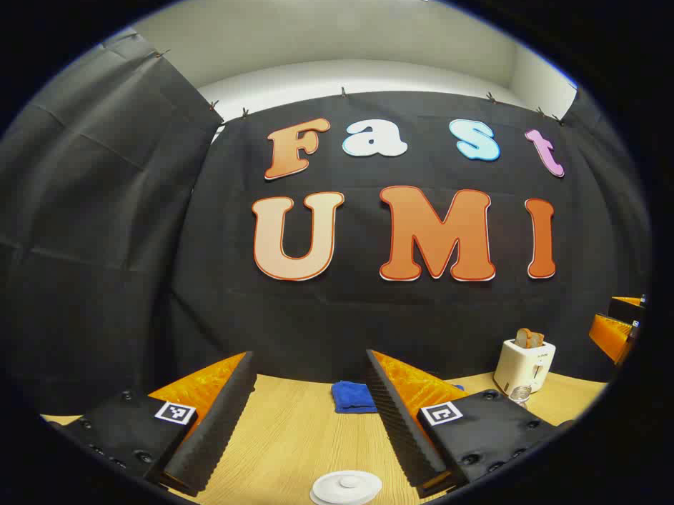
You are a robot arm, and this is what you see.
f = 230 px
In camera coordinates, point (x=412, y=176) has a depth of 0.705 m.
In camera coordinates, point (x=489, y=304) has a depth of 0.577 m.
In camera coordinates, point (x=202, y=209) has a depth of 0.792 m.
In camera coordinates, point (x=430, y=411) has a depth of 0.066 m.
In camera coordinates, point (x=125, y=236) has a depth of 0.485 m.
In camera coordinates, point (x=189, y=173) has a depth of 0.792 m.
